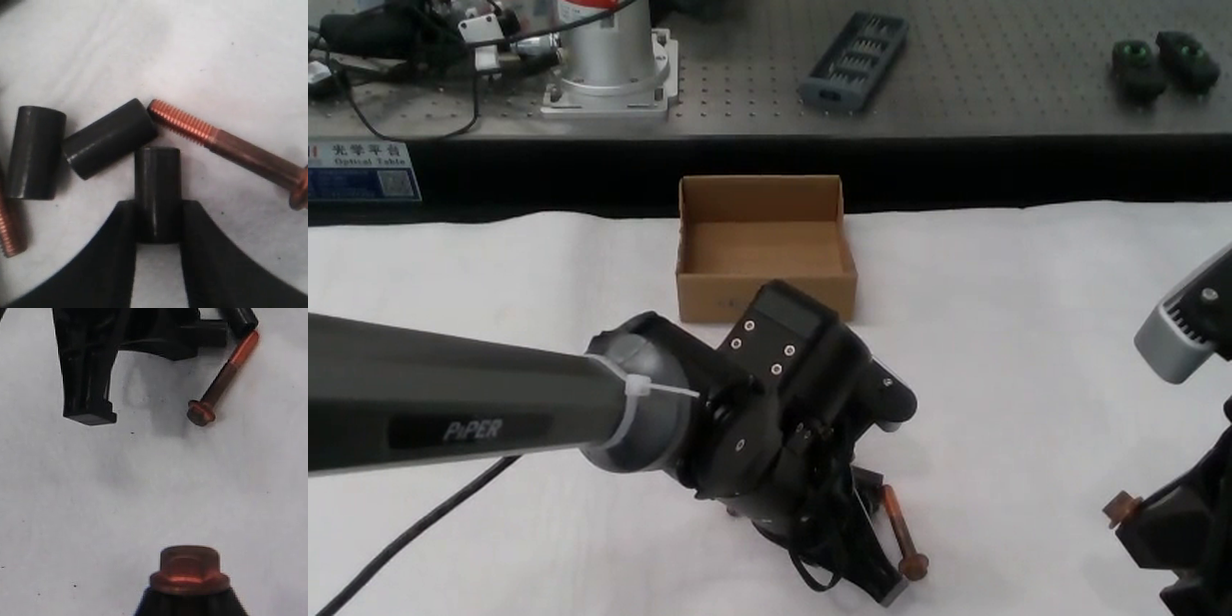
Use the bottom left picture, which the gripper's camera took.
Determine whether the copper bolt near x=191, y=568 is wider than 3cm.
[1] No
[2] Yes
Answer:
1
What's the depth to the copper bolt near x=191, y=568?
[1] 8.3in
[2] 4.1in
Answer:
2
